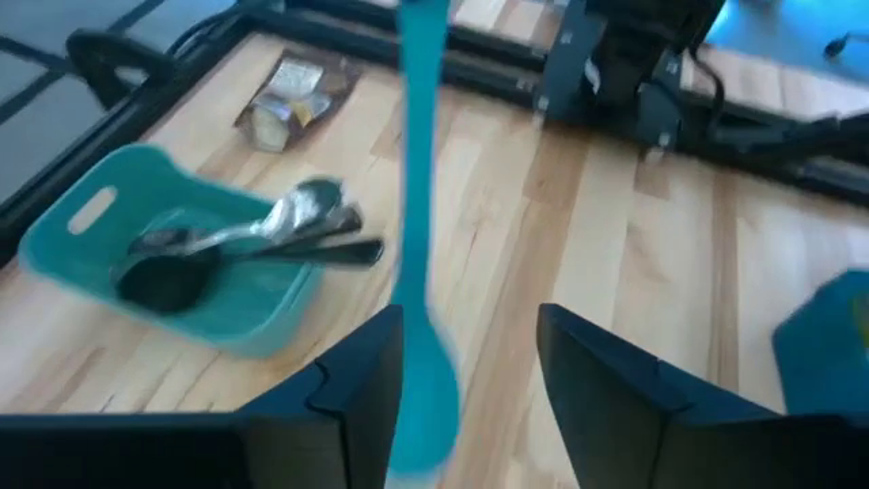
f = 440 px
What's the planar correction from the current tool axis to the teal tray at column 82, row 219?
left by 23.6 centimetres, then down by 2.1 centimetres
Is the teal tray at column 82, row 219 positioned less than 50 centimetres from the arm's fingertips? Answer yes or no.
yes
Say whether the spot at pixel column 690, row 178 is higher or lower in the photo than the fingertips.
higher
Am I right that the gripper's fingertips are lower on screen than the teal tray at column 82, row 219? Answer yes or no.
yes
